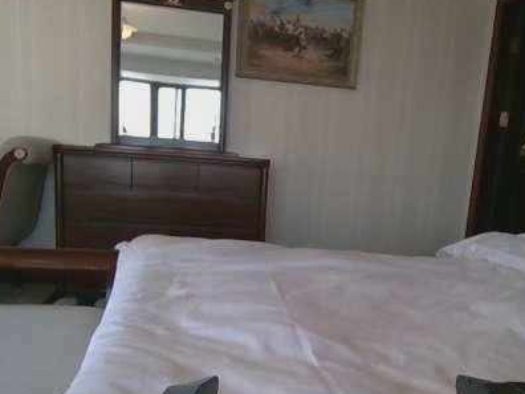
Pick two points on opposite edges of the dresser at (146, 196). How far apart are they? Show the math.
Physical size ≈ 111.3 cm
Opposite edges: (56, 196), (265, 196)
Size in pixels = 265 − 56 = 209 px
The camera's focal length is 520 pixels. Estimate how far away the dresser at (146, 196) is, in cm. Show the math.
Depth = focal length × physical size ÷ size in pixels = 520 × 111.3 ÷ 209 = 276.9 cm
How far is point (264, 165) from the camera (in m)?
2.942
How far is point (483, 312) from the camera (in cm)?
98.2
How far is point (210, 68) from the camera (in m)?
3.180
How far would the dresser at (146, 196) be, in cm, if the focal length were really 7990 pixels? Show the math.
Depth = focal length × physical size ÷ size in pixels = 7990 × 111.3 ÷ 209 = 4255.0 cm
